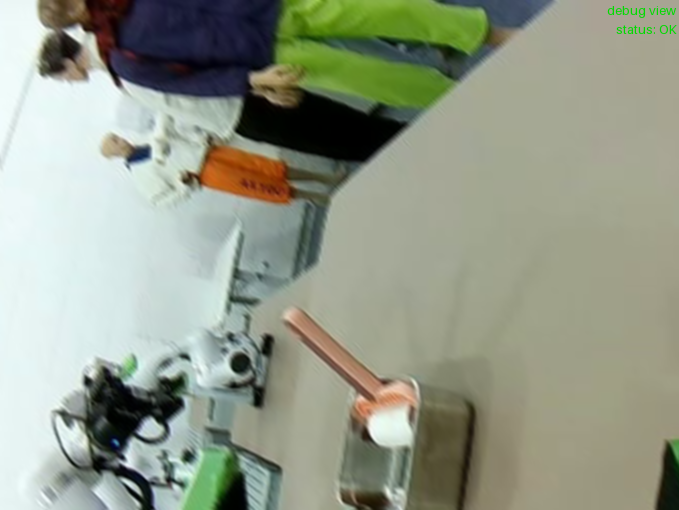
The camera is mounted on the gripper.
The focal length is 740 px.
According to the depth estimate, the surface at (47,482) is one hundred three centimetres from the camera.
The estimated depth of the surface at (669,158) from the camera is forty-three centimetres.
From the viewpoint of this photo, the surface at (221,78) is two hundred twenty-seven centimetres away.
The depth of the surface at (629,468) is forty centimetres.
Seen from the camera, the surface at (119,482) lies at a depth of one hundred ten centimetres.
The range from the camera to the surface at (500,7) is two hundred ninety-five centimetres.
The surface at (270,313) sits two hundred eighty-nine centimetres from the camera.
